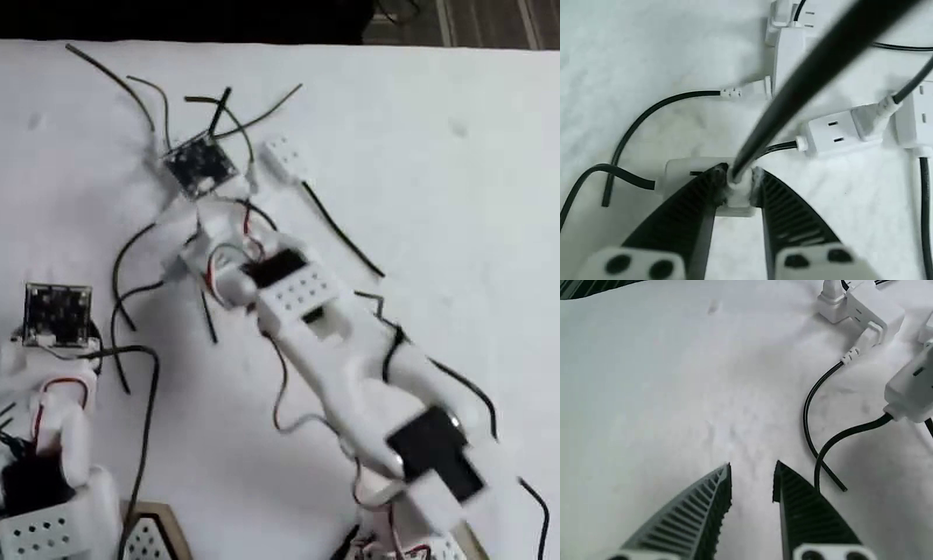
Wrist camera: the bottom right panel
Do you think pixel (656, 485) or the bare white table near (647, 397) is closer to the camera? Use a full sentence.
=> The nearer to the camera, of pixel (656, 485) and the bare white table near (647, 397), is pixel (656, 485).
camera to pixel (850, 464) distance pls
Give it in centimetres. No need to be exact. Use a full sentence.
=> From where the picture was taken, pixel (850, 464) is about 19 centimetres away.
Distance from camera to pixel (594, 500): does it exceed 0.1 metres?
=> yes
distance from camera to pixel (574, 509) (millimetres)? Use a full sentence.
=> Along the camera's viewing axis, pixel (574, 509) is 234 millimetres out.
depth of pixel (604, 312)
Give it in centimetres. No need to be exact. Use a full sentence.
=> The distance between the lens and pixel (604, 312) is 42 centimetres.
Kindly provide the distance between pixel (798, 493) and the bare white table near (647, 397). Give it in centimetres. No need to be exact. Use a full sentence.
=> The estimated distance from the bare white table near (647, 397) to pixel (798, 493) is 23 centimetres.
